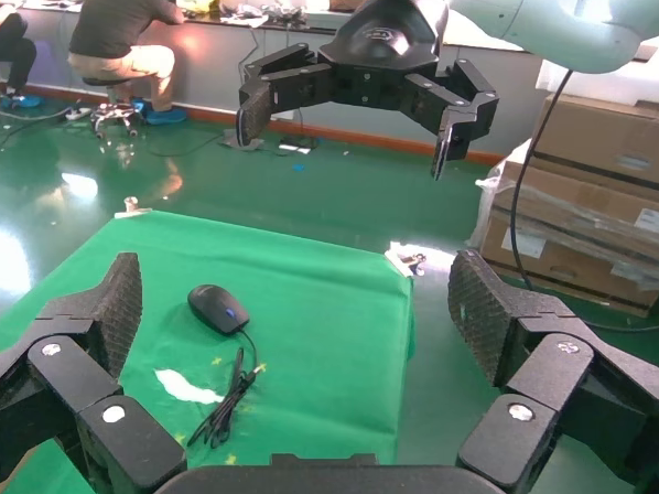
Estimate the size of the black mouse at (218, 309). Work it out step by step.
Physical span ≈ 9.6 cm
Endpoints: (196, 287), (239, 330)
Span in the image = √((239 − 196)² + (330 − 287)²) = 61 px
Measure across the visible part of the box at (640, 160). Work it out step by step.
Physical span ≈ 28.1 cm
Endpoints: (631, 193), (655, 107)
Span in the image = √((655 − 631)² + (193 − 107)²) = 89 px
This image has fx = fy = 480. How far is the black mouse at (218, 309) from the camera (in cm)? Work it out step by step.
Distance = focal length × physical span / span in the image = 480 × 9.6 / 61 = 75.5 cm
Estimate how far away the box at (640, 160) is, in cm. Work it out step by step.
Distance = focal length × physical span / span in the image = 480 × 28.1 / 89 = 151.6 cm
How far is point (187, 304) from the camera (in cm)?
75.9
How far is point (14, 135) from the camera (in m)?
3.179
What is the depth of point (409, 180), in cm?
276.3
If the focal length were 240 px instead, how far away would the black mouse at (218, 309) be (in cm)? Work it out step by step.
Distance = focal length × physical span / span in the image = 240 × 9.6 / 61 = 37.8 cm
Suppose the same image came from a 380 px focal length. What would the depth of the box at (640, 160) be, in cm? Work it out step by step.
Distance = focal length × physical span / span in the image = 380 × 28.1 / 89 = 120.0 cm
